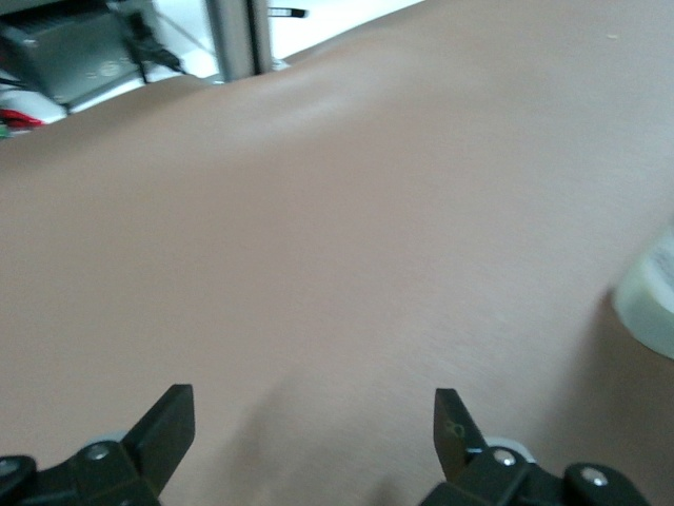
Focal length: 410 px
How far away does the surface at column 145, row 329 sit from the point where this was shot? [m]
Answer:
0.216
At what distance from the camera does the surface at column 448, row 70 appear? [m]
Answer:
0.391
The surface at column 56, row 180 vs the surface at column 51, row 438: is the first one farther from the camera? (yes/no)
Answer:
yes
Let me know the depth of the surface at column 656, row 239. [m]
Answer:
0.270
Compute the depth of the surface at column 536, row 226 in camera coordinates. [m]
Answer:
0.273
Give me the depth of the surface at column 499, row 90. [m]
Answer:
0.374
